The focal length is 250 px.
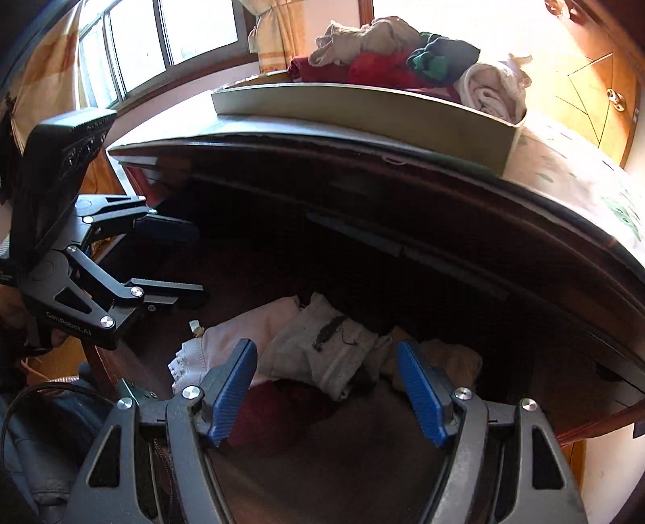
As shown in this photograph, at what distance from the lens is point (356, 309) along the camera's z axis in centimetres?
21.4

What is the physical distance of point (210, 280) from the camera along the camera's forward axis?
25.8cm

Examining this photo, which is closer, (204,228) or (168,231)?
(168,231)

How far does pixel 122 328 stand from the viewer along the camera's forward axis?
0.312ft

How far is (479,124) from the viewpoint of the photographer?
0.239ft

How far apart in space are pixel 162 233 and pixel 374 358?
196 mm

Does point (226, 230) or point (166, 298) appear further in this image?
point (226, 230)

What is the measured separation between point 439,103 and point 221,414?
0.15m

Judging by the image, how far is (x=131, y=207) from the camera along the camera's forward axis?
0.507ft

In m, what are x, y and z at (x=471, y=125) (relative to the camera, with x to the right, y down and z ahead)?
(0.062, -0.064, 0.076)

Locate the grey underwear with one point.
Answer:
[323, 355]

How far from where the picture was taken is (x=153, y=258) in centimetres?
25.4

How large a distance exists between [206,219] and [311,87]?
9.12 inches

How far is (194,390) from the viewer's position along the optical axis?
0.07 metres

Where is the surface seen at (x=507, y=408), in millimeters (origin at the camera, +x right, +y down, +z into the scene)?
(65, 46, 61)

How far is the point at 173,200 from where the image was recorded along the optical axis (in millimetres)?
257

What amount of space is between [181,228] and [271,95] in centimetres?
12.9

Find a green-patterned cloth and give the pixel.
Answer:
[564,169]

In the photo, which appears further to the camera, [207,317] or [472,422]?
[207,317]
